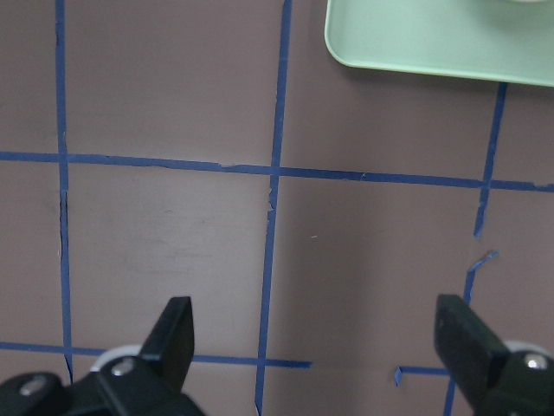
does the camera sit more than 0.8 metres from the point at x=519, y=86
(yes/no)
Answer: no
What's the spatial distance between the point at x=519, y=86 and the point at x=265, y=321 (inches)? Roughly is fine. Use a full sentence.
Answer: The point at x=519, y=86 and the point at x=265, y=321 are 15 inches apart.
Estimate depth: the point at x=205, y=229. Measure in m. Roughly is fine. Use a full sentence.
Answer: The point at x=205, y=229 has a depth from the camera of 0.47 metres.
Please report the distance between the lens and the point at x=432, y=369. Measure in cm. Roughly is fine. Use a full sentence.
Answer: The camera is separated from the point at x=432, y=369 by 50 centimetres.
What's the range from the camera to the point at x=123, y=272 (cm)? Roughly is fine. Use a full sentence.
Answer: Measured from the camera, the point at x=123, y=272 is 47 centimetres away.
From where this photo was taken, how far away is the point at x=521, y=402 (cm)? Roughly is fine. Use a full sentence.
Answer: The point at x=521, y=402 sits 8 centimetres from the camera.
